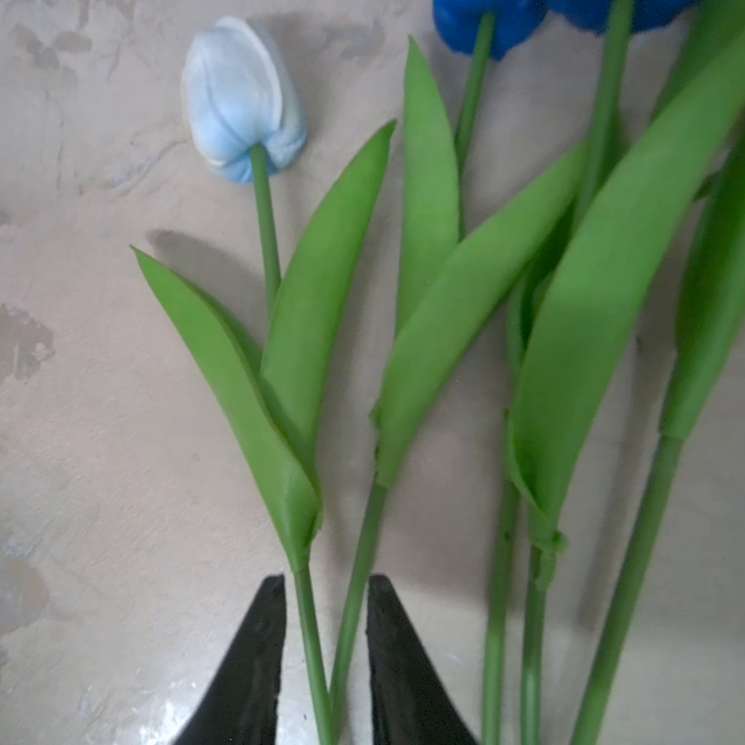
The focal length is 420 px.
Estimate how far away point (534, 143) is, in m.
0.131
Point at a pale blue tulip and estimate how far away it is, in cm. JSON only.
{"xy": [243, 96], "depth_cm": 13.1}
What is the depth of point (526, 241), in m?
0.108
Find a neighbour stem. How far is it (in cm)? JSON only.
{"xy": [366, 547], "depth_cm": 12.4}
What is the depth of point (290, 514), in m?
0.112
